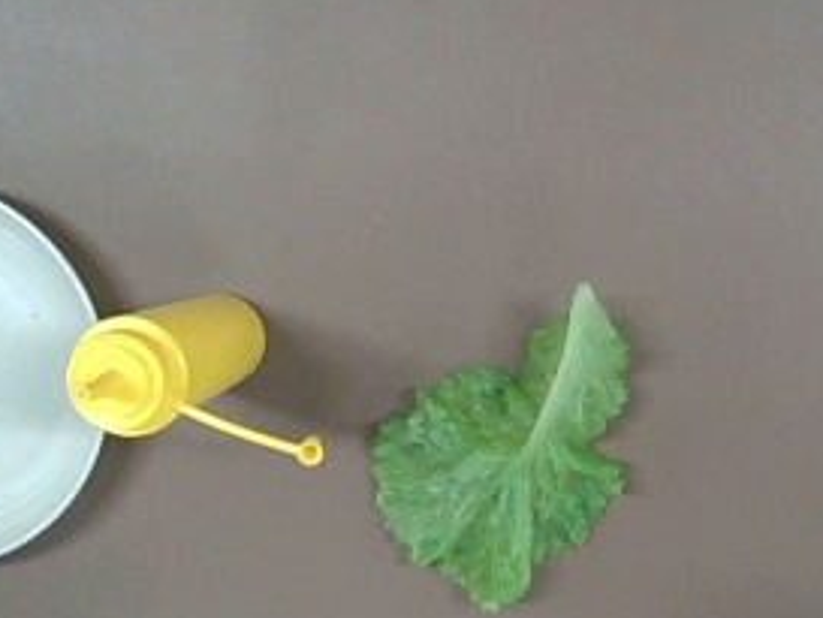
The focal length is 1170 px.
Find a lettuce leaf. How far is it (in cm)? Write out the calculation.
Position in the image: (510, 456)
Endpoints: (398, 542), (628, 392)
Apparent size = √((628 − 398)² + (542 − 392)²) = 275 px
Physical size ≈ 14.1 cm
Distance = focal length × physical size ÷ apparent size = 1170 × 14.1 ÷ 275 = 60.0 cm
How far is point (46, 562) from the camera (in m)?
0.612
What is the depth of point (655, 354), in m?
0.591
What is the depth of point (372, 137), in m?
0.578
